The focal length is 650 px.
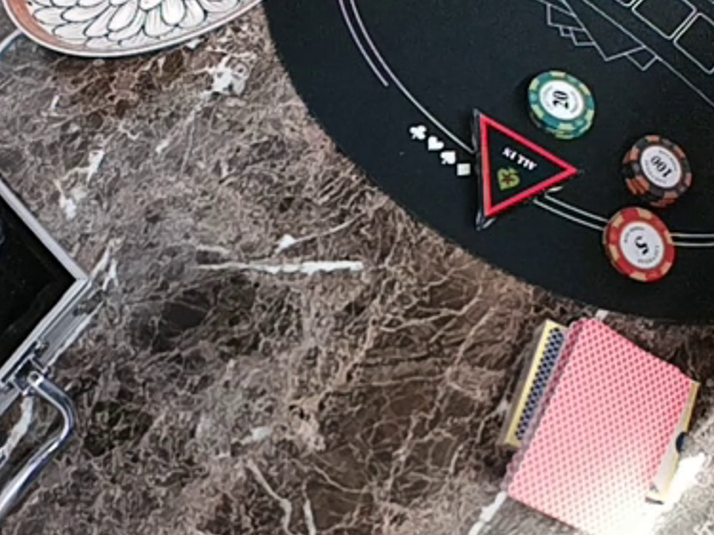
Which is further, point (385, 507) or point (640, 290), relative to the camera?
point (640, 290)

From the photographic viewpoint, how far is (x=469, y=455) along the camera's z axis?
0.307 meters

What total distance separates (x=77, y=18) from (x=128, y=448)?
0.872 feet

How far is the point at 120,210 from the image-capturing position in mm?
344

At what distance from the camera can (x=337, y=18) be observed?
1.255ft

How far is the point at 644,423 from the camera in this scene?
0.278 metres

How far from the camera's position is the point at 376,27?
381mm

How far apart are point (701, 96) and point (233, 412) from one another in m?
0.343

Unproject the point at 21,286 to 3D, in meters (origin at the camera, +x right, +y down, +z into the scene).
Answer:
(-0.180, 0.007, 0.321)

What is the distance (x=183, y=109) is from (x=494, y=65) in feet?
0.602

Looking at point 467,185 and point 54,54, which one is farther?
point 54,54

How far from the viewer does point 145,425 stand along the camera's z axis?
0.309m

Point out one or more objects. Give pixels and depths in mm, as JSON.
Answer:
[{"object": "green chip", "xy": [564, 105], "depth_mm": 355}, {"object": "red triangle marker", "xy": [516, 164], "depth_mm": 342}]

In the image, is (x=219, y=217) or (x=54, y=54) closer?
(x=219, y=217)

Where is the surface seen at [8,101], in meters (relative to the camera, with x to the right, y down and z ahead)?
(-0.219, -0.109, 0.366)

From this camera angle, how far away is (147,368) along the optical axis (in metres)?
0.318

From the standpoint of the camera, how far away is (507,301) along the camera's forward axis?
33.2 centimetres

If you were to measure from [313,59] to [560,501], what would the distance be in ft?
0.899
